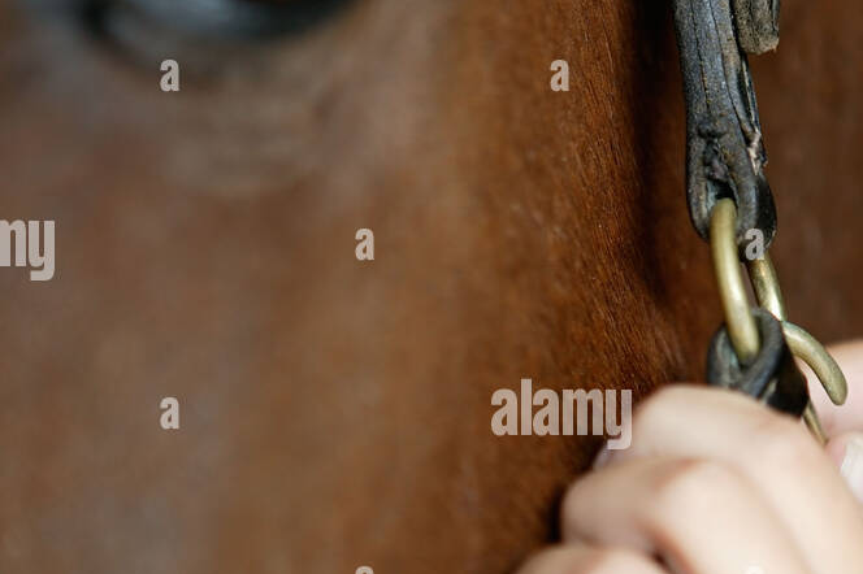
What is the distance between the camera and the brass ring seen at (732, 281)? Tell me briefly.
40.0 centimeters from the camera.
